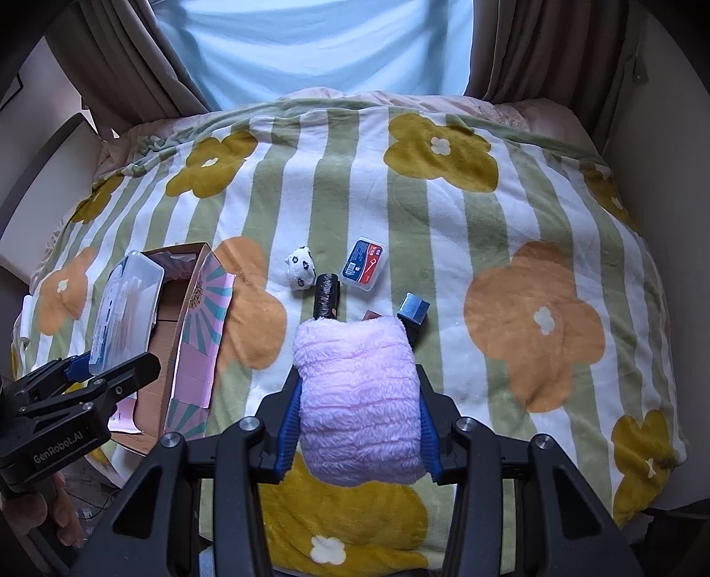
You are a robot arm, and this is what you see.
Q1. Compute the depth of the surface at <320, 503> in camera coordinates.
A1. Approximately 261 millimetres

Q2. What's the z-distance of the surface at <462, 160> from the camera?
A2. Approximately 476 millimetres

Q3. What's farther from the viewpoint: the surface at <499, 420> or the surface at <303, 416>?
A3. The surface at <499, 420>

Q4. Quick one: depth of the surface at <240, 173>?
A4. Approximately 510 millimetres

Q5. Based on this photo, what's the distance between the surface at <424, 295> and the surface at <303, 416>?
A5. Approximately 349 millimetres

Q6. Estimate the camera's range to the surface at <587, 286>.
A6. Approximately 362 millimetres

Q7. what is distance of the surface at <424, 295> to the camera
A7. Approximately 414 millimetres

